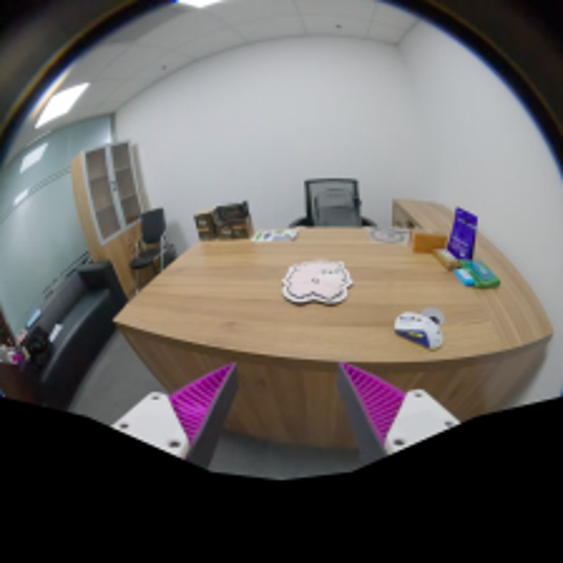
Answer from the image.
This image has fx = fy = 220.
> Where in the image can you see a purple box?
column 463, row 235
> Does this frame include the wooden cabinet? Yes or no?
yes
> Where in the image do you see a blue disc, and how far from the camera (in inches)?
not in view
